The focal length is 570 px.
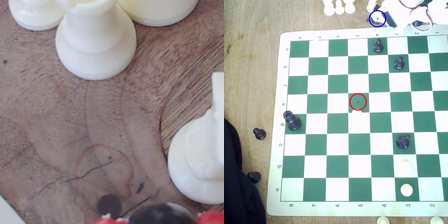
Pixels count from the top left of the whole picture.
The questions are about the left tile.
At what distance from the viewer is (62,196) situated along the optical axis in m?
0.14

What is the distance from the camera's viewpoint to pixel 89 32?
0.436ft

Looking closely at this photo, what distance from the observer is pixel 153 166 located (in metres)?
0.14

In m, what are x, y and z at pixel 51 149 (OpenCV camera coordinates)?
(-0.015, 0.009, 0.143)

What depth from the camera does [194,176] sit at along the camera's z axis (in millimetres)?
130

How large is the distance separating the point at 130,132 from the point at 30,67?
0.03m

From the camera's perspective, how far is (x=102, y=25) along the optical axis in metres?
0.13

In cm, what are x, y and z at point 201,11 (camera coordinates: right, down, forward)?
(2.5, -2.8, 15.4)

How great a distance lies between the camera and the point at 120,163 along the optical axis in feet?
0.46

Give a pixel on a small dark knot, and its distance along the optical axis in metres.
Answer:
(108, 202), 0.137 metres

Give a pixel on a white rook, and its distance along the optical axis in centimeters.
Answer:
(93, 17), 12.6 centimeters

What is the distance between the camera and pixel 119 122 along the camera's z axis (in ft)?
0.47

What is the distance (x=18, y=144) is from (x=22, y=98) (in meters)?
0.01

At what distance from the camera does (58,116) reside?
0.14 m

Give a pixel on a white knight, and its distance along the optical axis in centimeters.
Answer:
(213, 146), 10.8 centimeters
